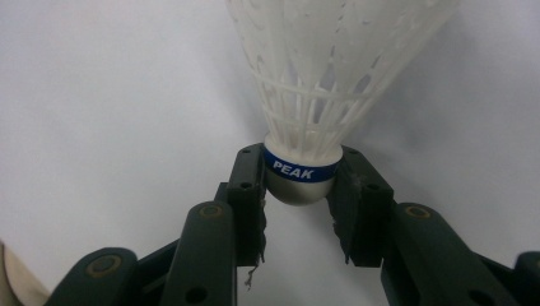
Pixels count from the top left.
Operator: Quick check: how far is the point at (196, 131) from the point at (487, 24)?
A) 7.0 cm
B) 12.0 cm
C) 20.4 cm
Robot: B
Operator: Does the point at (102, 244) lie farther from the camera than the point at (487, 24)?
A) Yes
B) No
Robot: A
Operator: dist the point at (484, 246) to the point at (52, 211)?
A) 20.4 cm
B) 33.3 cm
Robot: A
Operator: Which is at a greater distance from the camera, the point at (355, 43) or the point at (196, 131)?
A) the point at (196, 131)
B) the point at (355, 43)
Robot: A
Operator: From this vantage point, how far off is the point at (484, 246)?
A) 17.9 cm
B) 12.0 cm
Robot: B
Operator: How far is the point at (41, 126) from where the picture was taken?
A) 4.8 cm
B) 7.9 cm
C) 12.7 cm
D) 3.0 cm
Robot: C
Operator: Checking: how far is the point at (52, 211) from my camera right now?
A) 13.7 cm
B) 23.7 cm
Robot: A
